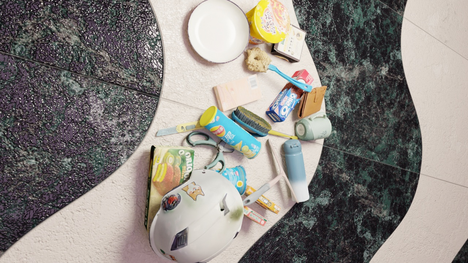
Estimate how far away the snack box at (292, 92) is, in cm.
117.4
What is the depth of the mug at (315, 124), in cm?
120.5
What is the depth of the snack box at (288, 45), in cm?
115.9
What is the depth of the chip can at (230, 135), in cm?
104.4
